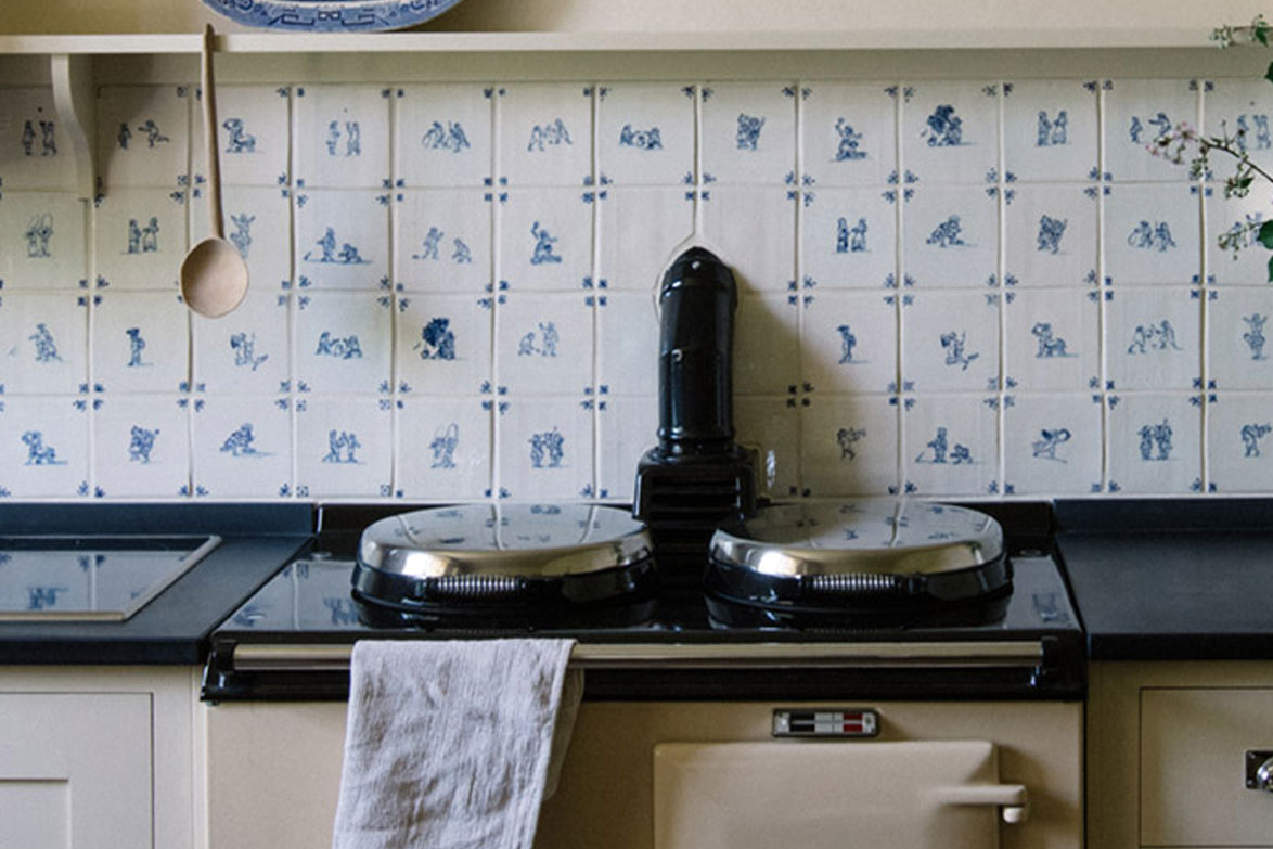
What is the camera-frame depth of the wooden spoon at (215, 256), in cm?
213.9
